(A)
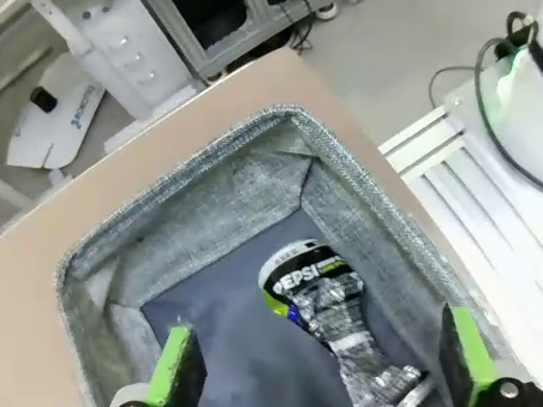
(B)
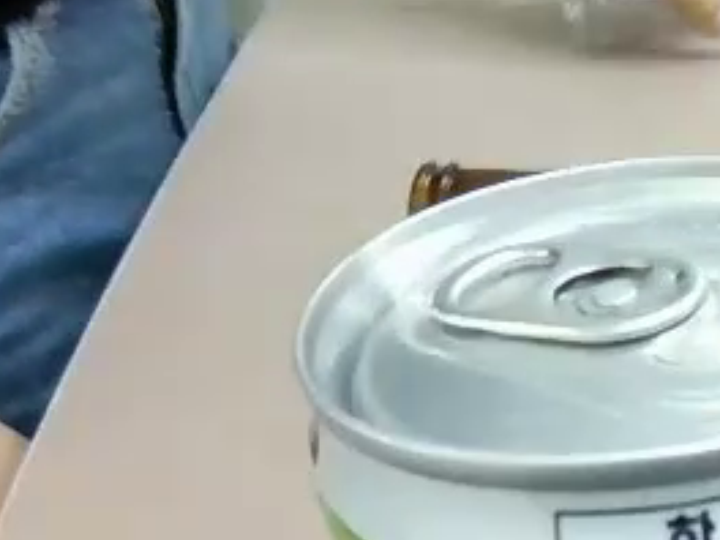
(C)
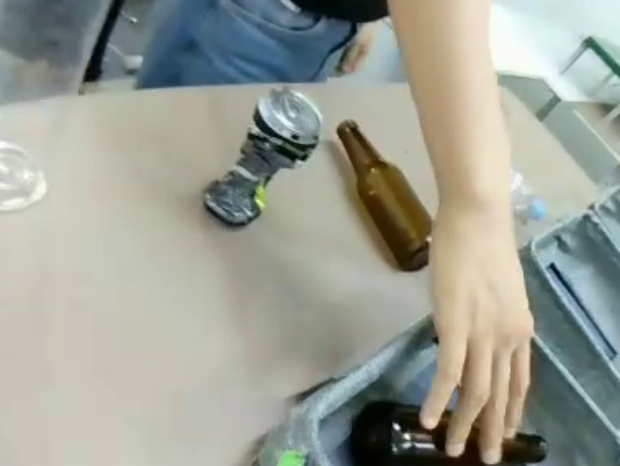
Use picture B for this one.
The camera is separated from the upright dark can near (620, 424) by 90 mm.
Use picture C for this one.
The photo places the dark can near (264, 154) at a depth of 474 mm.
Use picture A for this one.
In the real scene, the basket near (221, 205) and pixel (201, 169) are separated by 45 mm, point to point.
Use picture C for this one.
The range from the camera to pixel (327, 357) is 484 mm.
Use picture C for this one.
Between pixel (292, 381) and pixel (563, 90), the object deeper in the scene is pixel (563, 90).
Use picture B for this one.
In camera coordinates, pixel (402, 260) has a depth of 125 mm.
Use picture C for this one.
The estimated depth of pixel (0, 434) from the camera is 313 mm.
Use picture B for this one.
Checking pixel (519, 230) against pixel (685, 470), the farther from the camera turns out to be pixel (519, 230).
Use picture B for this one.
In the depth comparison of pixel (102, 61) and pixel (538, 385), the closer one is pixel (538, 385).
